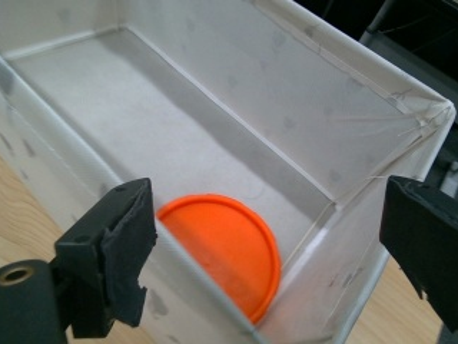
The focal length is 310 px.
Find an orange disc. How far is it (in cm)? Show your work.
Position in the image: (222, 251)
Edges: (189, 195), (275, 291)
Size in the image = √((275 - 189)² + (291 - 195)²) = 129 px
Real size ≈ 13.4 cm
Depth = focal length · real size / size in the image = 310 · 13.4 / 129 = 32.2 cm
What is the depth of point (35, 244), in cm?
29.7
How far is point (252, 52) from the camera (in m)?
0.393
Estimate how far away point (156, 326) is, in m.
0.234
